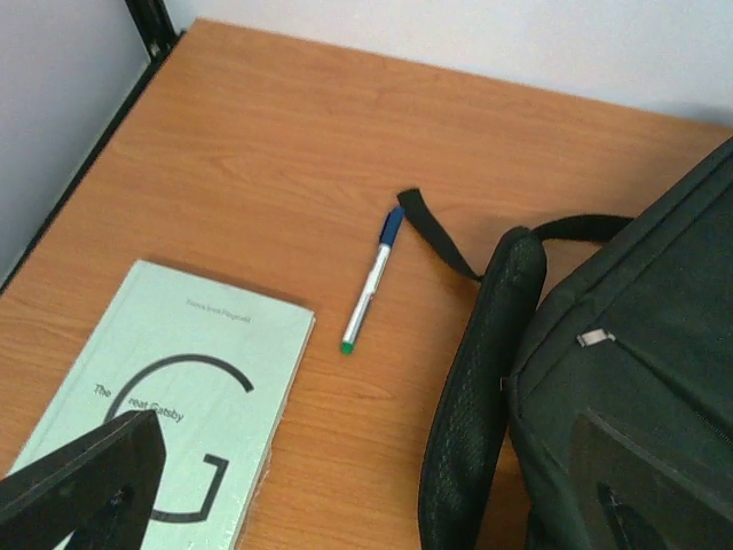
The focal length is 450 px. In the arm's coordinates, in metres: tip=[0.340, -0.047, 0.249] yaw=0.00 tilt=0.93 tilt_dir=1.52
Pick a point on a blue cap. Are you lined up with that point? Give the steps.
Blue cap: pixel (392, 226)
Where the gripper would land if it went straight down: (342, 494)
Gap right in the image ≈ 0.038 m
Gap up in the image ≈ 0.210 m
Image right, in the arm's axes = (cos(yaw), sin(yaw)) = (cos(0.00), sin(0.00)) = (1.000, 0.000)
Image up, in the arm's axes = (-sin(yaw), cos(yaw)) = (0.000, 1.000)
Move = gap right × image right + gap up × image up = 0.038 × (1.000, 0.000) + 0.210 × (0.000, 1.000) = (0.038, 0.210) m
Target = tip + move = (0.340, -0.047) + (0.038, 0.210) = (0.378, 0.163) m
Distance to move = √(0.038² + 0.210²) = 0.213 m
Lined up (within 0.02 m)? 0.213 ≥ 0.02, so no
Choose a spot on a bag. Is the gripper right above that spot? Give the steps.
Bag: pixel (641, 378)
Where the gripper would land if it went straight down: (342, 494)
Gap right in the image ≈ 0.194 m
Gap up in the image ≈ 0.066 m
Image right, in the arm's axes = (cos(yaw), sin(yaw)) = (cos(0.00), sin(0.00)) = (1.000, 0.000)
Image up, in the arm's axes = (-sin(yaw), cos(yaw)) = (0.000, 1.000)
Move = gap right × image right + gap up × image up = 0.194 × (1.000, 0.000) + 0.066 × (0.000, 1.000) = (0.194, 0.066) m
Target = tip + move = (0.340, -0.047) + (0.194, 0.066) = (0.534, 0.019) m
Distance to move = √(0.194² + 0.066²) = 0.205 m
Lined up (within 0.02 m)? 0.205 ≥ 0.02, so no
